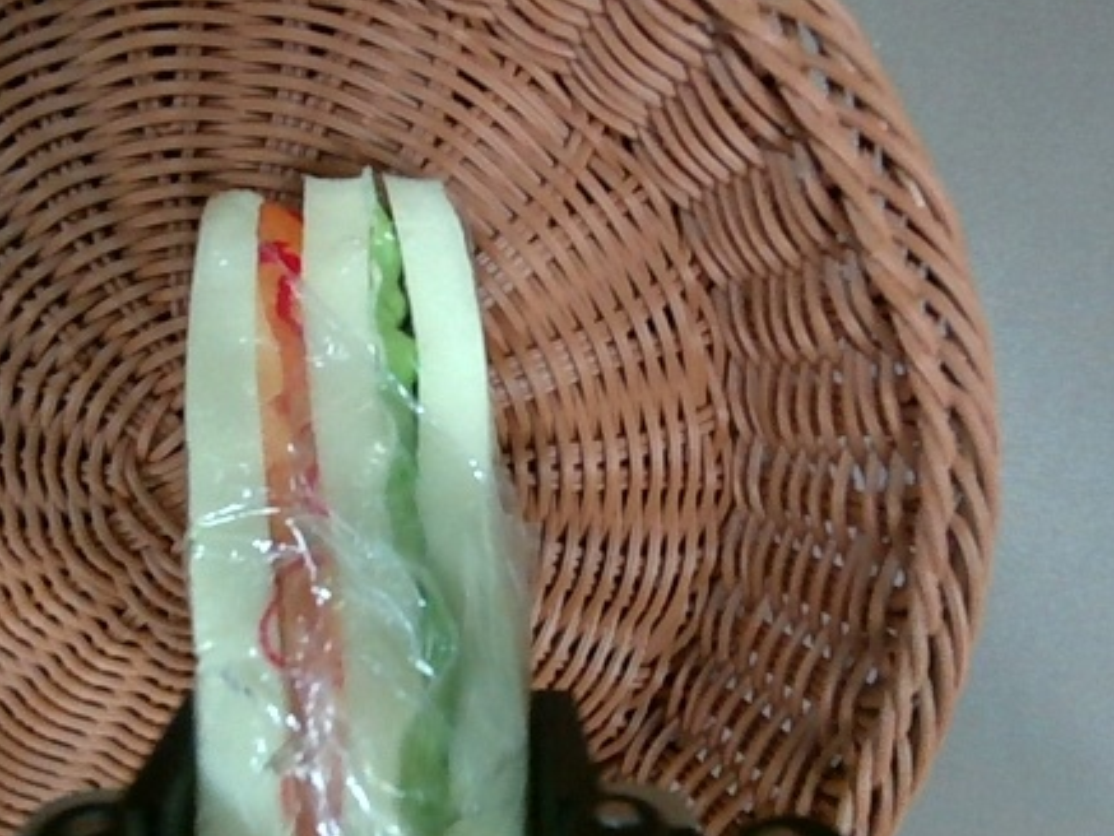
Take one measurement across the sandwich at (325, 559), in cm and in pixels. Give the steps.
Real size ≈ 5.1 cm
Endpoints: (189, 562), (523, 556)
Size in pixels = sqrt((523 - 189)^2 + (562 - 556)^2) = 334 px
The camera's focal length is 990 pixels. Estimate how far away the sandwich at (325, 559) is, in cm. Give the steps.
Distance from the camera = focal length * real size / size in pixels = 990 * 5.1 / 334 = 15.1 cm
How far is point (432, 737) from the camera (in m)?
0.14
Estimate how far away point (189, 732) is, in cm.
13.6
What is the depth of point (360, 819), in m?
0.14
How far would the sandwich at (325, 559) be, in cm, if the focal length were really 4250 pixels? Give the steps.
Distance from the camera = focal length * real size / size in pixels = 4250 * 5.1 / 334 = 64.9 cm
